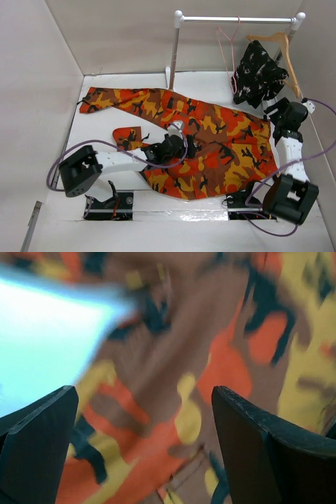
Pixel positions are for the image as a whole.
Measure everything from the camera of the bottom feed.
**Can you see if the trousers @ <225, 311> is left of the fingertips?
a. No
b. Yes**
a

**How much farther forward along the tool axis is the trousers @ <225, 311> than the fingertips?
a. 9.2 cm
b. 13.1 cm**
b

